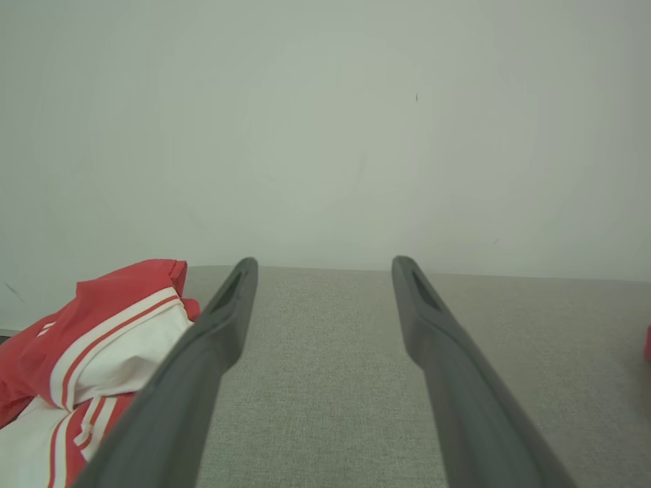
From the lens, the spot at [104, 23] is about 0.52 metres away.
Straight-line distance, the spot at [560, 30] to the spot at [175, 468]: 0.71 metres.
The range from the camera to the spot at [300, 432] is 0.24 metres.
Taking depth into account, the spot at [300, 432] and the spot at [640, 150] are 0.73 metres apart.
